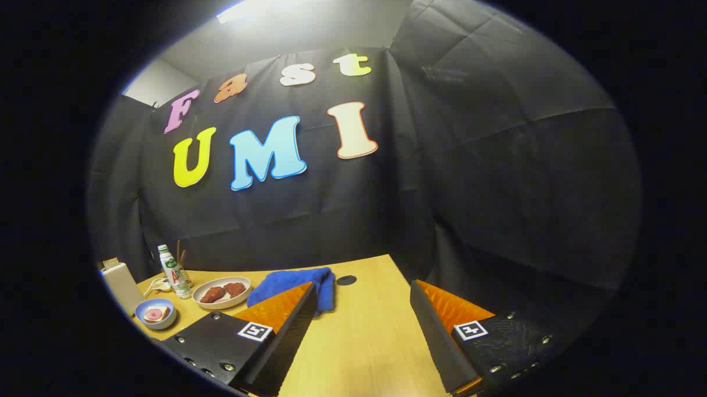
Q: Tell me how much more distant the crumpled blue cloth at <295, 278> is than the wooden counter at <364, 348>. Use a full sentence.
A: The front-to-back separation from the wooden counter at <364, 348> back to the crumpled blue cloth at <295, 278> is 16.8cm.
Q: Tell me how much more distant the surface at <302, 226> is than the surface at <456, 127>. Use a full sentence.
A: The front-to-back separation from the surface at <456, 127> back to the surface at <302, 226> is 16.0cm.
Q: Tell me how much more distant the surface at <454, 93> is than the surface at <510, 243>. Use a full sentence.
A: The front-to-back separation from the surface at <510, 243> back to the surface at <454, 93> is 12.9cm.
Q: Tell me how much more distant the surface at <267, 134> is than the surface at <448, 176>. Use a full sentence.
A: The front-to-back separation from the surface at <448, 176> back to the surface at <267, 134> is 11.0cm.
Q: From this vantage point, how far off is the surface at <377, 92>? Use a full sentence.
A: The surface at <377, 92> has a depth from the camera of 74.3cm.
